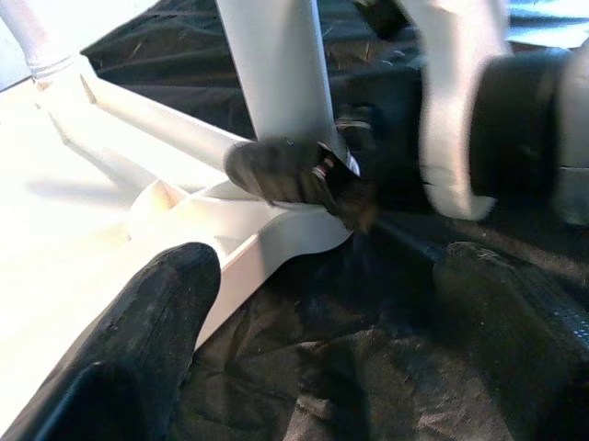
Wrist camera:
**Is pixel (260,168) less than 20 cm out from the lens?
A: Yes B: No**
A

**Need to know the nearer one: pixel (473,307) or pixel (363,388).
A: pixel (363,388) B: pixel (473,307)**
B

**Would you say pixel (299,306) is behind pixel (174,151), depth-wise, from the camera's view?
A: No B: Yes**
A

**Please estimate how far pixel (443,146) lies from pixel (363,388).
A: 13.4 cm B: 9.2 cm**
B

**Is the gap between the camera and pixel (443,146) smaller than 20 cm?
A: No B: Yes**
B

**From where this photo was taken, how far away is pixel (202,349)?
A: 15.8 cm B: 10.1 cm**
A

